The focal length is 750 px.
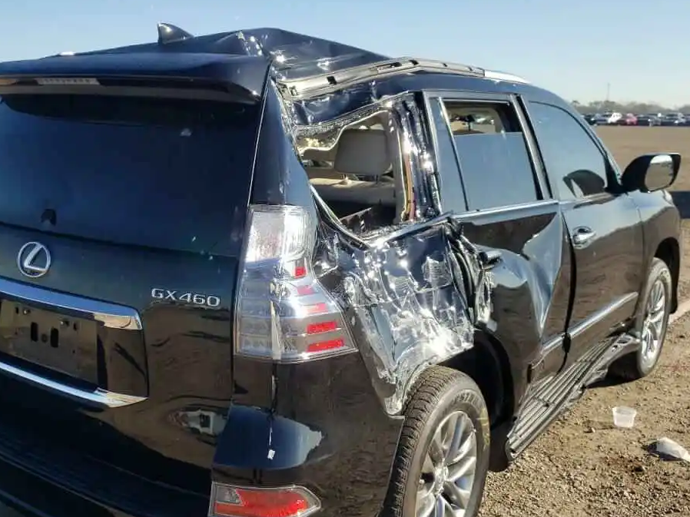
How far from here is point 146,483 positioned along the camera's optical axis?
7.45ft

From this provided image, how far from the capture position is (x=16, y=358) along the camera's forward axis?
2.51m

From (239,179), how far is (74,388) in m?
0.86

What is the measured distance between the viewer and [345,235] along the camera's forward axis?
237 centimetres

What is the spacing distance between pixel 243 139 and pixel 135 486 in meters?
1.11

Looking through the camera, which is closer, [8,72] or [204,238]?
[204,238]

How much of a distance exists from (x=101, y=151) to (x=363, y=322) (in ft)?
3.38

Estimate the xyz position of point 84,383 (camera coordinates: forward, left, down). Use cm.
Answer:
(233, 82, 40)

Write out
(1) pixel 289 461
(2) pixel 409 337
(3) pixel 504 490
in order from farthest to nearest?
1. (3) pixel 504 490
2. (2) pixel 409 337
3. (1) pixel 289 461

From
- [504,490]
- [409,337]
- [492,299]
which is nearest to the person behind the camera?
[409,337]

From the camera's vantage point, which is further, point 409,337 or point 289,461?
point 409,337

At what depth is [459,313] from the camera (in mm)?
2817

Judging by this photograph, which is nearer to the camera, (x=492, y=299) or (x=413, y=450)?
(x=413, y=450)

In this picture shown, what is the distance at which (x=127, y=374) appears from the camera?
2235 mm

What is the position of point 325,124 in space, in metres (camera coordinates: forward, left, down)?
(2.51, 0.07, -0.45)

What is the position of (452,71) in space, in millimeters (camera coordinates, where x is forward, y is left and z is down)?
(3355, -468, -815)

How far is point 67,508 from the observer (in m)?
2.28

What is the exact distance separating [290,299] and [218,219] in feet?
1.05

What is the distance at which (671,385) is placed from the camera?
206 inches

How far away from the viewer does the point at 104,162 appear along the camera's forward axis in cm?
243

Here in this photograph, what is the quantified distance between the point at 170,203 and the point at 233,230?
0.84 feet

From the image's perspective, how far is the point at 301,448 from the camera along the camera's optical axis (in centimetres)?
209

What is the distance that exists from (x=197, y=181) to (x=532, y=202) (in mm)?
1953
